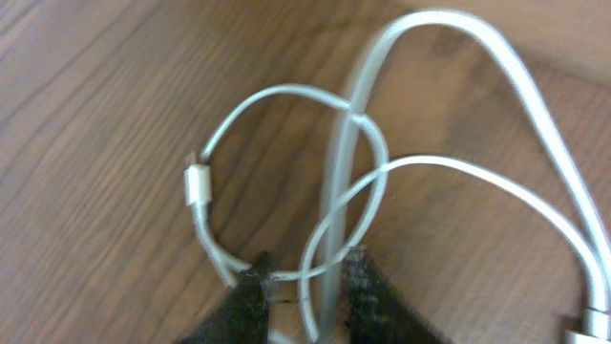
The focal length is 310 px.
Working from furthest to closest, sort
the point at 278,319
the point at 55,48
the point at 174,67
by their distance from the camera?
the point at 55,48 → the point at 174,67 → the point at 278,319

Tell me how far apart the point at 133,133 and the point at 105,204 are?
4.1 centimetres

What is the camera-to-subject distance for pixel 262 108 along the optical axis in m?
0.15

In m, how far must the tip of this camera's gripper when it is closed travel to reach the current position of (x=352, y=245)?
0.04

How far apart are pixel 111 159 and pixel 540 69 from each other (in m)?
0.21

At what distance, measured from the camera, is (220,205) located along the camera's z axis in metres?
0.15

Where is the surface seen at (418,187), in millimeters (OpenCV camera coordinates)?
(48, 7, 128)

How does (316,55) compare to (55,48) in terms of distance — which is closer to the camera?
(316,55)

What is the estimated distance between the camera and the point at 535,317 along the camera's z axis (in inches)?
4.28

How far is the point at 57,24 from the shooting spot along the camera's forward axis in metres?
0.21

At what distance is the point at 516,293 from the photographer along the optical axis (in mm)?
112

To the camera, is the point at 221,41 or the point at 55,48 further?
the point at 55,48

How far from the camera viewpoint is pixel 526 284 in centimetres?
11.2

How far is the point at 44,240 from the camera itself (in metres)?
0.17

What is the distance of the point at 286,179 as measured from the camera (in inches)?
5.62

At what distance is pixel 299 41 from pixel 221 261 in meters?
0.11

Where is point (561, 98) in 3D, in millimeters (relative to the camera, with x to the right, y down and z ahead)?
(103, -29, 122)

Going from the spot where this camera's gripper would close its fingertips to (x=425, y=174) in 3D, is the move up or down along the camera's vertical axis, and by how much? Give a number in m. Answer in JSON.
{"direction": "up", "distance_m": 0.033}

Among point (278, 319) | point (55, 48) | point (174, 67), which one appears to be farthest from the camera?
point (55, 48)

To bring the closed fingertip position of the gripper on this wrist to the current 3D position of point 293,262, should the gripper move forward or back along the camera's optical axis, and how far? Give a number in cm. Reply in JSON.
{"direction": "forward", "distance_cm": 3.8}

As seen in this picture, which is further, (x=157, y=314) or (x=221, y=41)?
(x=221, y=41)

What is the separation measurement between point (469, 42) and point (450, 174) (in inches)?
2.40

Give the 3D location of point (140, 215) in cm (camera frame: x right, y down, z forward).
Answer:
(-8.3, 2.3, 15.8)

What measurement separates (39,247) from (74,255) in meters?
0.03

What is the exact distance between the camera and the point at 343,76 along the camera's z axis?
0.486 ft

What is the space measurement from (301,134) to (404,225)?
2.41 inches

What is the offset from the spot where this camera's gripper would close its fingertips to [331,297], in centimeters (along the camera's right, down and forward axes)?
(1.2, 1.7, 3.1)
